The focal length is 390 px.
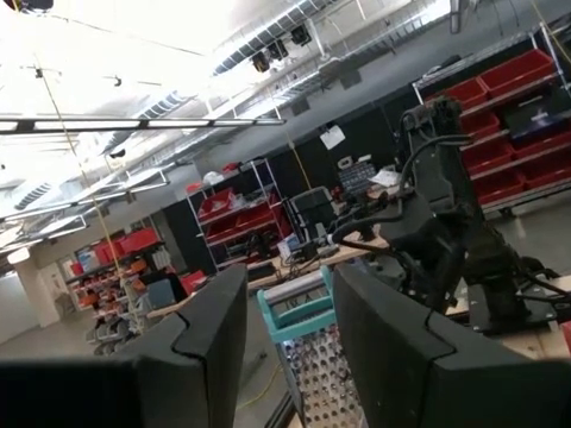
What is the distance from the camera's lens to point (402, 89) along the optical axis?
455.6 cm

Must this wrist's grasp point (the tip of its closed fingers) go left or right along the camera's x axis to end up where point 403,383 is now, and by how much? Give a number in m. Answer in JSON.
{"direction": "right", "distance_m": 0.018}

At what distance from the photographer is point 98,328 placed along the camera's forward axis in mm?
3193

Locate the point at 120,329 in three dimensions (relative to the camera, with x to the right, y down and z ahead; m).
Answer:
(-1.354, 0.951, 3.046)

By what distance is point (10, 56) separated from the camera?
2836 mm

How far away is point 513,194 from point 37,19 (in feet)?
14.333

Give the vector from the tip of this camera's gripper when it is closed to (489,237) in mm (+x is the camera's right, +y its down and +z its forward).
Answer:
(329, 18, 540)

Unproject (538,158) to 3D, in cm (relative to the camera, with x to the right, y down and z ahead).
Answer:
(240.0, -52.7, 383.2)

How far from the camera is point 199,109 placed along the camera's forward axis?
4.762 metres

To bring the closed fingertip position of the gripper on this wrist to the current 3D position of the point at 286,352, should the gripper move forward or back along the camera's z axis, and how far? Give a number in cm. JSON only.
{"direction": "forward", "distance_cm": 42.4}

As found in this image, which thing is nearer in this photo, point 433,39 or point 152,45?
point 152,45

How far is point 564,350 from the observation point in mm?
577

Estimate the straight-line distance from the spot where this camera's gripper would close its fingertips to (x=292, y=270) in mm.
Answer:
2160

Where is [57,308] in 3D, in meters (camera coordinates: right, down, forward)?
(-2.951, 1.224, 4.739)

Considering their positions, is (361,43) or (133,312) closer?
(133,312)

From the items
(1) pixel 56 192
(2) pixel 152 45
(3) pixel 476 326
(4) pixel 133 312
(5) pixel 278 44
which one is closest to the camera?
(3) pixel 476 326

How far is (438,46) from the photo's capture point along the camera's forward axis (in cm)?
446.5

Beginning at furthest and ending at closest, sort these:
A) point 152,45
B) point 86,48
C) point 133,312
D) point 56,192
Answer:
point 56,192
point 152,45
point 86,48
point 133,312

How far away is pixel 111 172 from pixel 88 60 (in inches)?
71.89

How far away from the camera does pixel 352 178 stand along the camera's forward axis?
468.4 centimetres

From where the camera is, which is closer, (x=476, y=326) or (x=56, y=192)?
(x=476, y=326)

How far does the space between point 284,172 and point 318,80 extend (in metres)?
1.198

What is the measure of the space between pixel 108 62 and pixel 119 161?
1.722 meters

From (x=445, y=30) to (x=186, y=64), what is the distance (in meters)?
2.909

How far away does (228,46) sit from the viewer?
3.887 m

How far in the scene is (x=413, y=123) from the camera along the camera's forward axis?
2.099ft

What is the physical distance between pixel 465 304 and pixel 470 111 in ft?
11.475
